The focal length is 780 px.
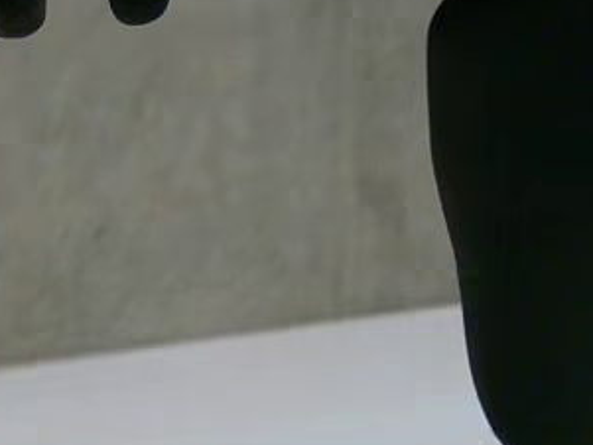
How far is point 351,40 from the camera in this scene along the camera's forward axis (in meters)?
0.64

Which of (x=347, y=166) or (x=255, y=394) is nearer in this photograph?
(x=255, y=394)

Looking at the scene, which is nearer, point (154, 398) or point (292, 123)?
point (154, 398)

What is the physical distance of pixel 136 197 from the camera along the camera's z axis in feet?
1.99

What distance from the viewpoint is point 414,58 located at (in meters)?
0.67

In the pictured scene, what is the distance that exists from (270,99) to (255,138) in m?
0.03

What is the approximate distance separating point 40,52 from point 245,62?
15.7 centimetres

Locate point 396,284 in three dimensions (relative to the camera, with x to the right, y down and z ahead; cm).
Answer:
(8.5, 5.5, 69.6)

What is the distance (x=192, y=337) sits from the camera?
2.097 ft

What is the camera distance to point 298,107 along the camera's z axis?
0.64 metres

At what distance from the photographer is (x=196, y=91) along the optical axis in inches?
23.92

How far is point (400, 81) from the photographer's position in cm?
66.5

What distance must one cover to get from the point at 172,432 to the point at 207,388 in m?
0.07

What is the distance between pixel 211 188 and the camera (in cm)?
62.5

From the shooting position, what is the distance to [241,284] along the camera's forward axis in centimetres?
64.7

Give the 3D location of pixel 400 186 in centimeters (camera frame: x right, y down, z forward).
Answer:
(8.5, -2.9, 68.1)

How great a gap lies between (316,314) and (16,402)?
26.7 centimetres

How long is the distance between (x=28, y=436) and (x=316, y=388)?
0.20 m

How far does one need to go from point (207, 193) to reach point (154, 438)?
0.22 m

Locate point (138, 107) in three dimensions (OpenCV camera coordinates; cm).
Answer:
(-12.1, -8.8, 59.4)
